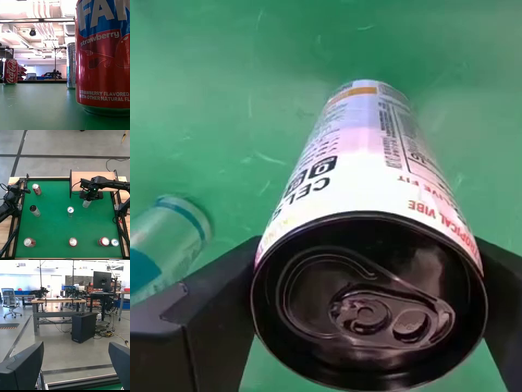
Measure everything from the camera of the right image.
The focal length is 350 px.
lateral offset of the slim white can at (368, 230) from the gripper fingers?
Left: 0.4 cm.
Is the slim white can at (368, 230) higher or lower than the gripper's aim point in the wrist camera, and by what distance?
Up: 2.2 cm.
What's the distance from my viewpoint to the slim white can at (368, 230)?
7.7 cm.
